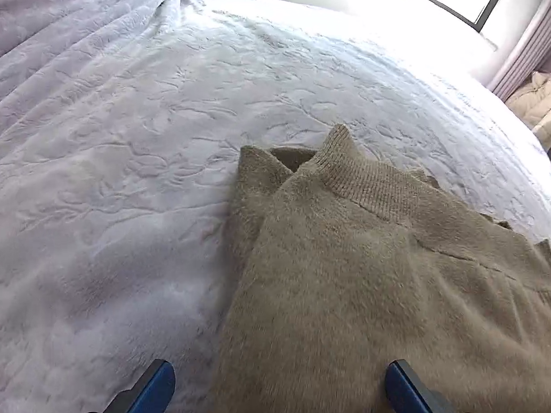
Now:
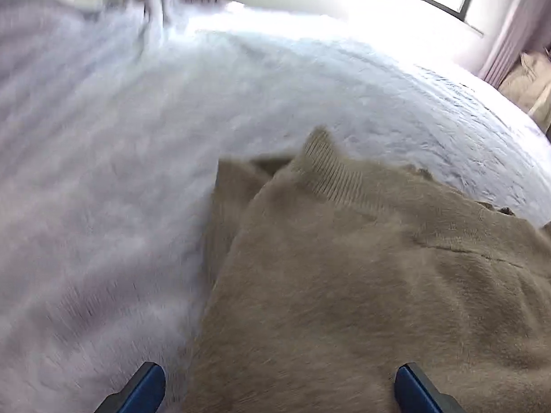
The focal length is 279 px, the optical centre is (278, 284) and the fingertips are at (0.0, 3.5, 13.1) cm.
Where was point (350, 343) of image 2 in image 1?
[369, 333]
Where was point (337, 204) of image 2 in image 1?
[354, 201]
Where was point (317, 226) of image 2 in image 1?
[337, 221]
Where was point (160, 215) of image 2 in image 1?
[179, 194]
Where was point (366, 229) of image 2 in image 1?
[380, 228]
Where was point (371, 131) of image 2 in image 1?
[384, 133]
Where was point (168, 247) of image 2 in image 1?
[187, 227]
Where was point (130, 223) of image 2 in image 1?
[148, 200]
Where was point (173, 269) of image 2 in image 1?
[192, 249]
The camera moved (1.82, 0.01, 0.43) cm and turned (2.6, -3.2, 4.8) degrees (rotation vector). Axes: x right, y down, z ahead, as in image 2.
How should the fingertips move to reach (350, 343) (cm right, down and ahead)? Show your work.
In image 1: (369, 333)
Lens distortion: small
Without the rotation = (369, 333) rotated by (-2.6, 3.2, -4.8) degrees = (392, 339)
Shift in x = 392 − 350 = 42 px
Pixels from centre = 392 − 278 = 114 px
Depth = (focal length × move right − pixels from centre × move ahead) / shift = (279 × 1.82 − 114 × 0.43) / 42 = (507.78 − 49.02) / 42 = 458.76 / 42 = 10.9 cm
Right of the camera = (x − centre x) × depth / focal length = (350 − 278) × 10.9 / 279 = 2.8 cm
Down from the camera = (y − centre y) × depth / focal length = (343 − 284) × 10.9 / 279 = 2.3 cm
Offset = (right, down, depth) − fingertips = (2.8, 2.3, 10.9) − (0.0, 3.5, 13.1) = (2.8, -1.2, -2.2) cm
Between the fingers? maybe
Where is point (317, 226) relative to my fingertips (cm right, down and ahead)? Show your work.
In image 1: (337, 221)
Lens distortion: small
Without the rotation = (337, 221) rotated by (-2.6, 3.2, -4.8) degrees = (348, 228)
Shift in x = 348 − 317 = 31 px
Pixels from centre = 348 − 278 = 70 px
Depth = (focal length × move right − pixels from centre × move ahead) / shift = (279 × 1.82 − 70 × 0.43) / 31 = (507.78 − 30.1) / 31 = 477.68 / 31 = 15.4 cm
Right of the camera = (x − centre x) × depth / focal length = (317 − 278) × 15.4 / 279 = 2.2 cm
Down from the camera = (y − centre y) × depth / focal length = (226 − 284) × 15.4 / 279 = -3.2 cm
Offset = (right, down, depth) − fingertips = (2.2, -3.2, 15.4) − (0.0, 3.5, 13.1) = (2.2, -6.7, 2.3) cm
Between the fingers? no
